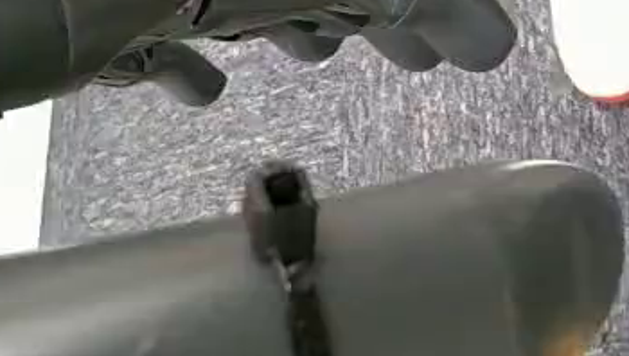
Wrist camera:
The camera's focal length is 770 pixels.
Order the spot at column 579, row 71 and the spot at column 318, row 92 by distance to the camera: which is closest? Tell me briefly.
The spot at column 579, row 71.
Could you estimate how far the spot at column 108, row 198 is from the camera, in inches? Tell me briefly.
Depth: 42.3 inches.
Between the spot at column 549, row 13 and the spot at column 153, row 115, what's closest to the camera? Tell me briefly.
The spot at column 549, row 13 is closest.
Between the spot at column 103, row 216 and the spot at column 284, row 130, which is at greater depth? Tell me briefly.
That's the spot at column 103, row 216.
